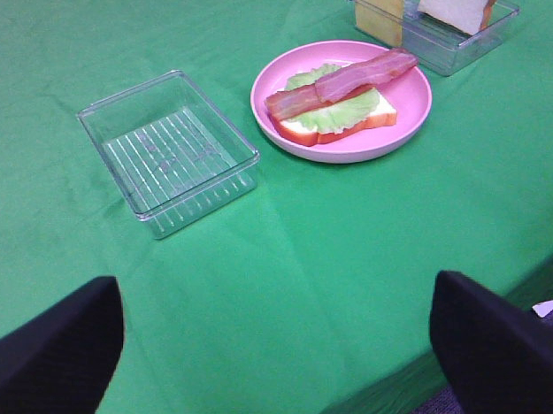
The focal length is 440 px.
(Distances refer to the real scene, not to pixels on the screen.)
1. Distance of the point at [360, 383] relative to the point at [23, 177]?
The distance is about 16.8 in.
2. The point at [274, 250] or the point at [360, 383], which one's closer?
The point at [360, 383].
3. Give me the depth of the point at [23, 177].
Approximately 20.0 in.
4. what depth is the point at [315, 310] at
Looks like 15.0 in.
